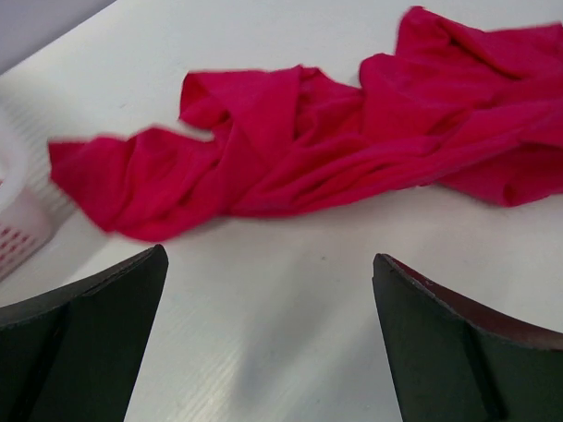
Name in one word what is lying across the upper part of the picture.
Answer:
Fabric
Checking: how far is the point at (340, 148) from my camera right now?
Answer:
Roughly 32.5 cm.
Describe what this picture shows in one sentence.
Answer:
A crumpled, bright pinkish-red piece of fabric lies across a pale surface, with two dark gripper fingers in the foreground and part of a white, perforated object at the left edge.
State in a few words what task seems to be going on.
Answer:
Picking up or handling cloth
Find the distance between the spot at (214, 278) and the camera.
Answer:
30.8 cm, roughly.
